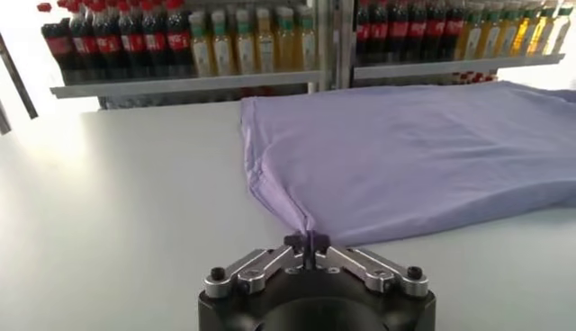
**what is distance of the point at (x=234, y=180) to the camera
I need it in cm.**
The camera is separated from the point at (x=234, y=180) by 32.3 centimeters.

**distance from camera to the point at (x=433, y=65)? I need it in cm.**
From the viewpoint of this photo, the point at (x=433, y=65) is 109.9 centimeters away.

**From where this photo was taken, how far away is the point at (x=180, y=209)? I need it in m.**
The z-distance from the camera to the point at (x=180, y=209) is 0.282 meters.

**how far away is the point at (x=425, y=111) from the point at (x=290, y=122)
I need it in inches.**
Going straight from the point at (x=290, y=122) to the point at (x=425, y=111) covers 8.8 inches.

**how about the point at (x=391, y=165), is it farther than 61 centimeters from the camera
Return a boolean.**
false

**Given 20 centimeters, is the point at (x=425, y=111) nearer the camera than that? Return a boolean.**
false

